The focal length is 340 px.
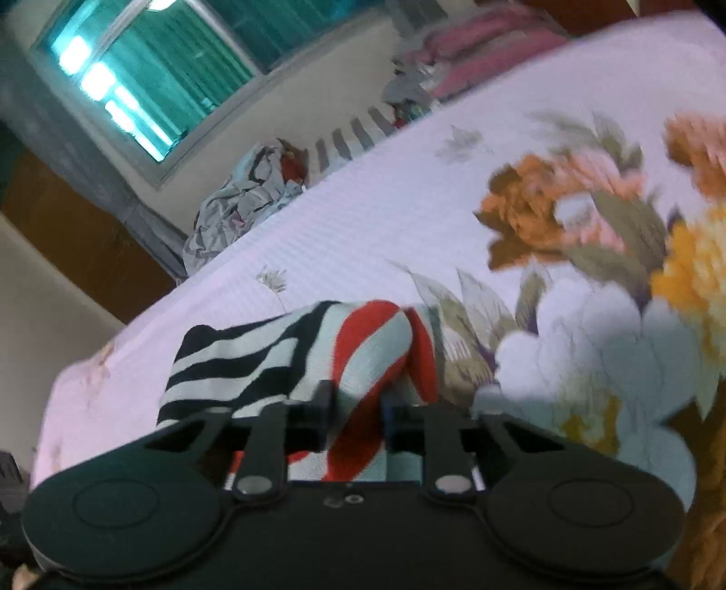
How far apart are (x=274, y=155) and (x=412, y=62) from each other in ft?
2.370

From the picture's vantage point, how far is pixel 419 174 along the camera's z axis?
29.5 cm

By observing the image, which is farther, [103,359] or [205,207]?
[205,207]

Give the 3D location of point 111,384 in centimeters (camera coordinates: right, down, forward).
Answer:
(-44.3, 13.5, 48.4)

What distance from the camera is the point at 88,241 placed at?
1736mm

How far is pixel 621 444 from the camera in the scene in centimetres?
10.1

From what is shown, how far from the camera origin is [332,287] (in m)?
0.273

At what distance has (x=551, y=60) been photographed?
0.276 m

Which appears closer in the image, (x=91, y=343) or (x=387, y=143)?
(x=387, y=143)

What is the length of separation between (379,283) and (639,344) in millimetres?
177

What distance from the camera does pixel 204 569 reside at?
34 millimetres

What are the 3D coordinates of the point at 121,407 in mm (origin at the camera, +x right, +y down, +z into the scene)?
(-356, 147, 406)

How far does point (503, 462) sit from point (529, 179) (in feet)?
0.719

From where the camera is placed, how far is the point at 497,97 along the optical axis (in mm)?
298

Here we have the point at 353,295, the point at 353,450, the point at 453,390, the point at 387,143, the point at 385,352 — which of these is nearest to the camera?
the point at 353,450

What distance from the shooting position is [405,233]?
259 millimetres

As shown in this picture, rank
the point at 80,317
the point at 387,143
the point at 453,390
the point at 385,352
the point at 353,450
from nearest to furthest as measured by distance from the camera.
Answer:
1. the point at 353,450
2. the point at 385,352
3. the point at 453,390
4. the point at 387,143
5. the point at 80,317

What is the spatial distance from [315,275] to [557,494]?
0.269 metres

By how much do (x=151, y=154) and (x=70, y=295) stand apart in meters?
1.417

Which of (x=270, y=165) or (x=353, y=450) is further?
(x=270, y=165)

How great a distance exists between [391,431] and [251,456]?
1.70 inches

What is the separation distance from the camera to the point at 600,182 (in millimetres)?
172

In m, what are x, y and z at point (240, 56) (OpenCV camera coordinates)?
(-0.591, -1.286, 1.285)
